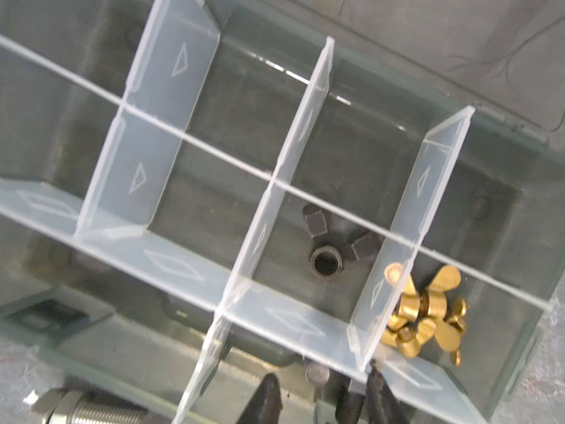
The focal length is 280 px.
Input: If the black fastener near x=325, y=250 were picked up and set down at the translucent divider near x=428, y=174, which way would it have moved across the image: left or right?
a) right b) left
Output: a
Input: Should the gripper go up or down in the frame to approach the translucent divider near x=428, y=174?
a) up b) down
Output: a
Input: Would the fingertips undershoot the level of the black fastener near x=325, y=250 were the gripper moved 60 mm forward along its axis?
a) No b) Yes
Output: b
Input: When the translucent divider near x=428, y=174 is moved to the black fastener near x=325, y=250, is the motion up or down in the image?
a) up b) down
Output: b
